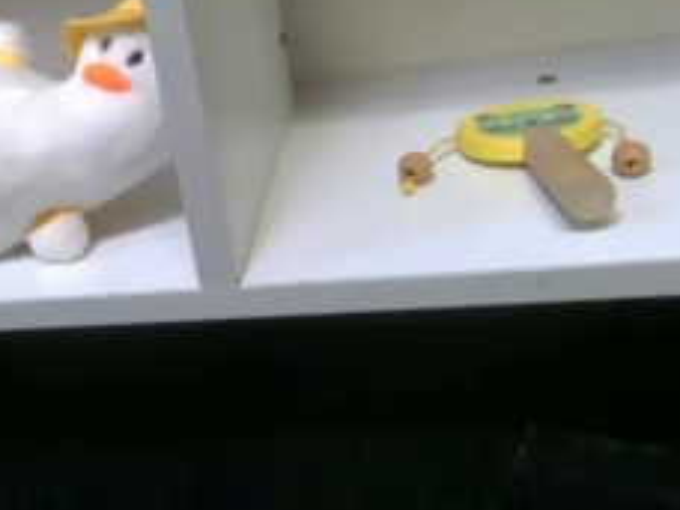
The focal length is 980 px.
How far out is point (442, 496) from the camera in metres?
0.35

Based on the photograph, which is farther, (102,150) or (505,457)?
(505,457)

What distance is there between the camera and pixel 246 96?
0.36 metres

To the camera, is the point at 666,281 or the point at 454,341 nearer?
the point at 666,281

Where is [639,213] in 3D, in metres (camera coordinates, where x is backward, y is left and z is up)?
(-0.339, -0.092, 0.013)

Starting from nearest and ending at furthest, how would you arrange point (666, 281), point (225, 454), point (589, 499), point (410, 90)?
point (666, 281) → point (589, 499) → point (225, 454) → point (410, 90)

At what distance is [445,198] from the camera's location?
36.1cm

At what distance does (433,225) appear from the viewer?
1.128 feet

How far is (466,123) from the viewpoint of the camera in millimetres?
397

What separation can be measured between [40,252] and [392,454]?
150 millimetres

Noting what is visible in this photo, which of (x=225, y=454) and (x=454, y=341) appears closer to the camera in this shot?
(x=225, y=454)

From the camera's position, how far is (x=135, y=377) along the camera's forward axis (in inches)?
17.02

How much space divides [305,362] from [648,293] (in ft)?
0.52

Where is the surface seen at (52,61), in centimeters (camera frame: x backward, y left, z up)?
(-45.9, 13.9, 9.5)

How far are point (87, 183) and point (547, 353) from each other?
19.8 cm

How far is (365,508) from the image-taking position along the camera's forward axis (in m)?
0.35

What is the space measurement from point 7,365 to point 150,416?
3.61 inches

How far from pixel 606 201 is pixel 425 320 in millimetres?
129

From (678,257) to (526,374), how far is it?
0.360ft

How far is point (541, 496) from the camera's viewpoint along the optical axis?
34.9cm

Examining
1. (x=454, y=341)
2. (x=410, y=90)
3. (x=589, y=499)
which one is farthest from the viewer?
(x=410, y=90)

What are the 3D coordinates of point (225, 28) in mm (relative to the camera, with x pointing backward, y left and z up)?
(-341, 41, 79)

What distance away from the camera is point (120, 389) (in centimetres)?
42.6
